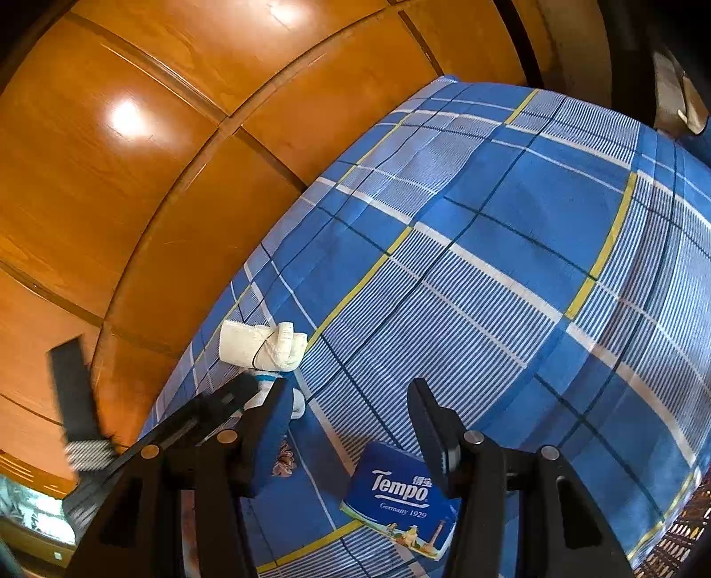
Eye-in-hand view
Question: Which one is less deep in the scene, pixel [390, 471] or pixel [336, 185]?
Answer: Pixel [390, 471]

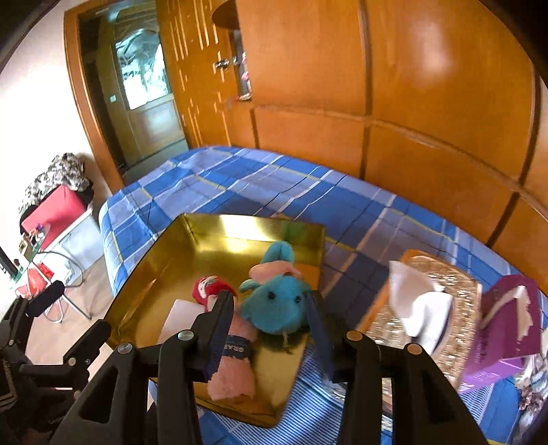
Question: Which one is less deep in the scene, pixel [314, 302] or pixel [245, 356]?
Answer: Pixel [314, 302]

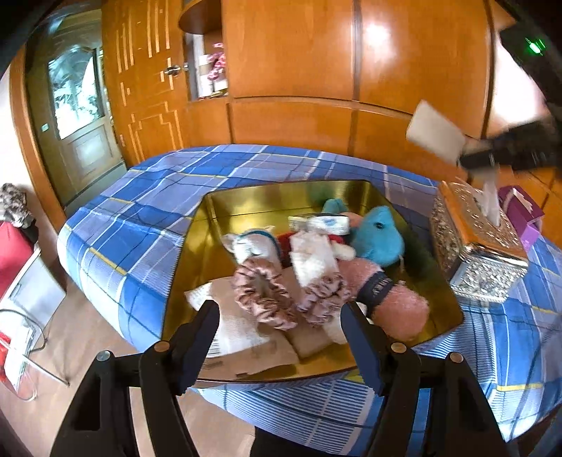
Question: Which one is less deep in the scene, pixel [384, 359] or pixel [234, 156]?
Answer: Pixel [384, 359]

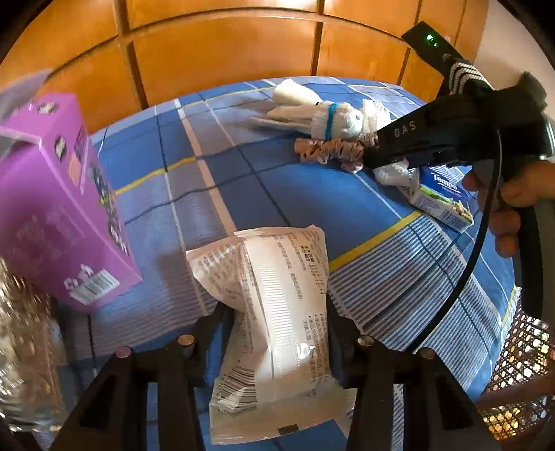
Question: Which one is less deep in the scene, pixel [110, 276] or pixel [302, 151]?
Answer: Pixel [110, 276]

